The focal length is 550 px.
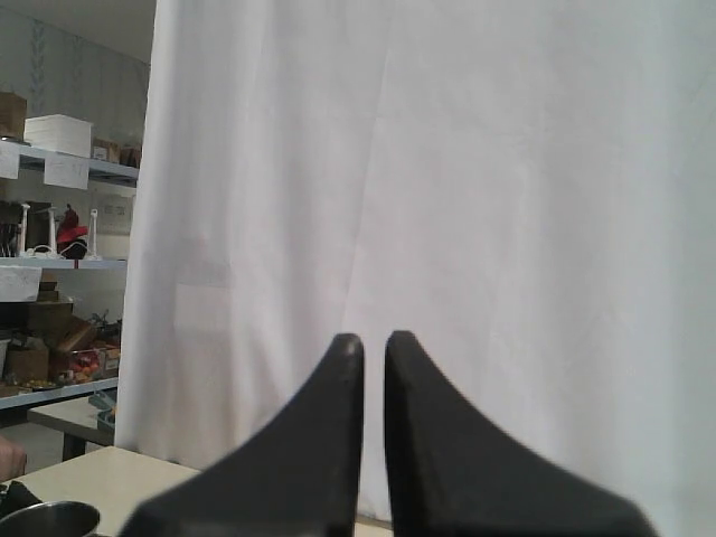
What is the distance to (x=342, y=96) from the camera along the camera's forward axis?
789 mm

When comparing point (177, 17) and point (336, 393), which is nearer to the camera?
point (336, 393)

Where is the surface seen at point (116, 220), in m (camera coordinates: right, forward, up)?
(-1.108, 2.563, 0.118)

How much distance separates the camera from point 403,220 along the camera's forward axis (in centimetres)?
75.0

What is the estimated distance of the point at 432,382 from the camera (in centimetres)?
9.3

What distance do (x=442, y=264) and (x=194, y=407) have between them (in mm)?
479

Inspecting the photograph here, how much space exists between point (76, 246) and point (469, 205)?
195.7 centimetres

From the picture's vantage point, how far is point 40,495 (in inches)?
30.94

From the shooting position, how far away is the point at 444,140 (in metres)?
0.73

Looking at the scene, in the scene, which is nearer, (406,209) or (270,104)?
(406,209)

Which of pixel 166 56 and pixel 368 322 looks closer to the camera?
pixel 368 322

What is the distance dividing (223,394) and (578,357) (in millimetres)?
531

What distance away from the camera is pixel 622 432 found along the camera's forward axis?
0.63 meters

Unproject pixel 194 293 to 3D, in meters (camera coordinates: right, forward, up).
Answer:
(-0.261, 0.886, -0.076)

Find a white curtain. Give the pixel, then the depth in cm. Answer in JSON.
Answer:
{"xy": [469, 167], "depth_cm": 71.4}

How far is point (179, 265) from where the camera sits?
893 mm

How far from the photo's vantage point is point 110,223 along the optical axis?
8.319 ft

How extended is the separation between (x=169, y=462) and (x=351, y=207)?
1.755 feet
